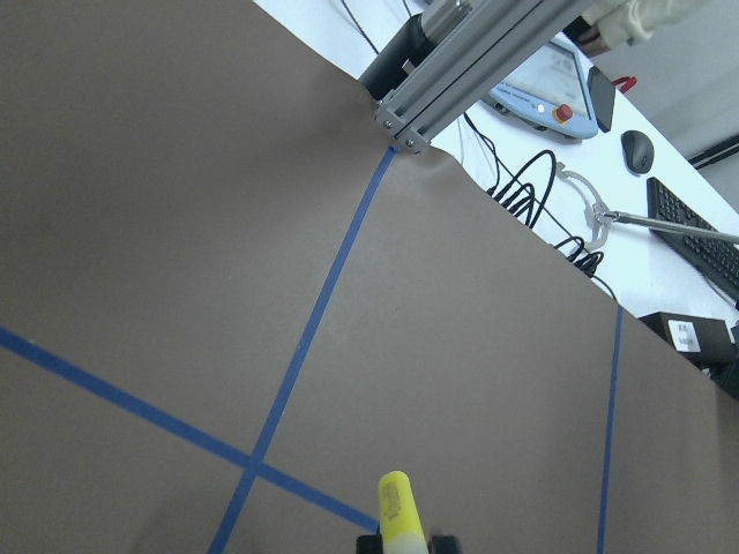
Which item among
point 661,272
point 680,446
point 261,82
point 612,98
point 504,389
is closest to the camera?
point 261,82

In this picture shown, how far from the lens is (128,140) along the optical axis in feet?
1.409

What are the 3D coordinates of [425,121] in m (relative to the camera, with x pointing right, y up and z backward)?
(0.054, 0.152, -0.517)

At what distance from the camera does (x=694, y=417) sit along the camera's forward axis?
2.500ft

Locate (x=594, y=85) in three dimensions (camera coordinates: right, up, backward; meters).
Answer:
(0.437, 0.377, -1.043)

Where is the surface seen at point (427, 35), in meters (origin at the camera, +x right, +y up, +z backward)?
(0.056, 0.233, -0.511)

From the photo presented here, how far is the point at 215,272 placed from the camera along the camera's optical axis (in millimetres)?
433

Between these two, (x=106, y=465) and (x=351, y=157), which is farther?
(x=351, y=157)

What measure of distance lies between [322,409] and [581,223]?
0.636 metres

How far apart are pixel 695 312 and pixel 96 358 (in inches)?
40.93

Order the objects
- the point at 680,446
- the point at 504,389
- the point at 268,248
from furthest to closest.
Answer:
the point at 680,446 > the point at 504,389 > the point at 268,248

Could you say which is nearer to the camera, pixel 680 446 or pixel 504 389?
pixel 504 389

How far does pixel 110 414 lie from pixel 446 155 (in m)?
0.440

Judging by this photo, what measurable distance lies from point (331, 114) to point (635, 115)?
901 mm

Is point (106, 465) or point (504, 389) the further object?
point (504, 389)

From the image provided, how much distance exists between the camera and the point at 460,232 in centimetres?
59.8

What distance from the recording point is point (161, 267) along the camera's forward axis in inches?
16.03

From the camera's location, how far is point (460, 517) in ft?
1.612

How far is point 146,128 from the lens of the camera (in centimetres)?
44.3

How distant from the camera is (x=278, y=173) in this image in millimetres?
507

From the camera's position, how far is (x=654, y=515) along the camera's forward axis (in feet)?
2.120

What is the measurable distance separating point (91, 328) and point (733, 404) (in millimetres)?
932

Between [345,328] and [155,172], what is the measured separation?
0.676 ft
